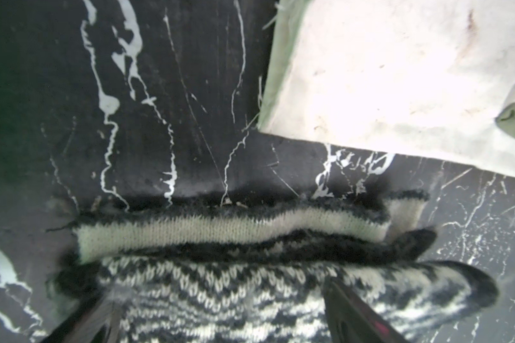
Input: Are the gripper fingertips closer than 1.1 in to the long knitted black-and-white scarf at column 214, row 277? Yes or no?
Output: yes
